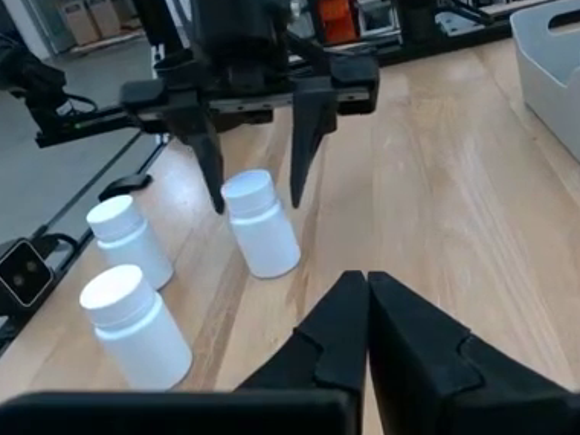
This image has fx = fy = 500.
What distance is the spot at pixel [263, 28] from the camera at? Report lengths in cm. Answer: 30.1cm
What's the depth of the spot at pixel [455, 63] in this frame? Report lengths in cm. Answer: 62.7cm
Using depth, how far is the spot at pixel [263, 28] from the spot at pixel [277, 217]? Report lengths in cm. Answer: 12.2cm
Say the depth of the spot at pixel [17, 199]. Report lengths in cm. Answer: 327.3cm
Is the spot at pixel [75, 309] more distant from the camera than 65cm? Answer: No
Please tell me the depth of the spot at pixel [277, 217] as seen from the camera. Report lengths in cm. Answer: 33.7cm
